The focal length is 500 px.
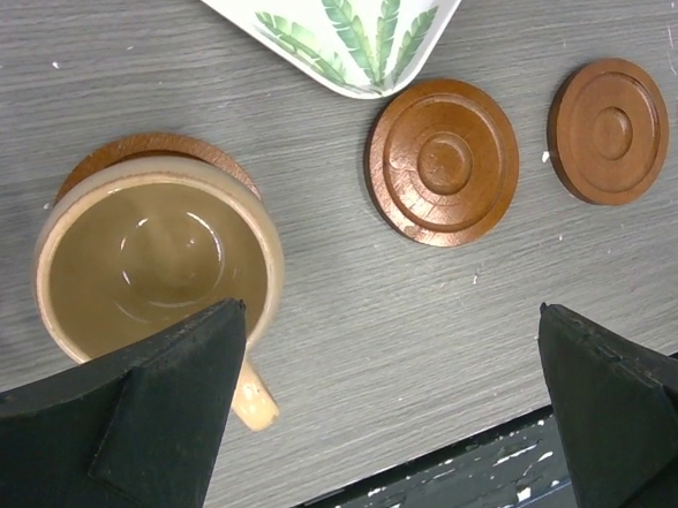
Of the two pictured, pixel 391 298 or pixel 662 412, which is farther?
pixel 391 298

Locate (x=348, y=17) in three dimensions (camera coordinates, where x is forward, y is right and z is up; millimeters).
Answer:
(301, 7, 143)

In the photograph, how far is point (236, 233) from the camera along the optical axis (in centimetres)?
22.6

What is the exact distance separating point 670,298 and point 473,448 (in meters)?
0.216

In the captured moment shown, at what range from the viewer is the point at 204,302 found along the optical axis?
0.931 ft

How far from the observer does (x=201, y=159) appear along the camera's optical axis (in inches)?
11.22

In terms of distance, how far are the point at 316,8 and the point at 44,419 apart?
28.2 centimetres

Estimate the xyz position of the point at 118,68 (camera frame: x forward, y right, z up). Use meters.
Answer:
(0.279, -0.116, 0.099)

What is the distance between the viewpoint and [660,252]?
15.25 inches

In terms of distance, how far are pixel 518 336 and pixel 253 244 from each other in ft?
0.760

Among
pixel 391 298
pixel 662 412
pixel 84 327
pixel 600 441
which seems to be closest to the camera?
pixel 662 412

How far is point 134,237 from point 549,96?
28.9cm

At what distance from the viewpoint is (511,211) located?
34.7 centimetres

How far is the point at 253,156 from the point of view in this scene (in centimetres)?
30.1

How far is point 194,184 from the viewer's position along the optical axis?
202 millimetres

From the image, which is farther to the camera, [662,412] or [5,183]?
[5,183]

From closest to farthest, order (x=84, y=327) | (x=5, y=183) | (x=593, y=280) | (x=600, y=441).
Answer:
(x=600, y=441)
(x=84, y=327)
(x=5, y=183)
(x=593, y=280)

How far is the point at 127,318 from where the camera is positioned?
0.246 meters

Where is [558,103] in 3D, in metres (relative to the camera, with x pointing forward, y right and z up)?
(0.340, 0.158, 0.108)

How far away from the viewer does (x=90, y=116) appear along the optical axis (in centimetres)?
27.9

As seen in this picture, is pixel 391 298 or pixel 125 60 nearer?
pixel 125 60

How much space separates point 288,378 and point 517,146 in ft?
0.713

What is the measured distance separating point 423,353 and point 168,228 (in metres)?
0.182
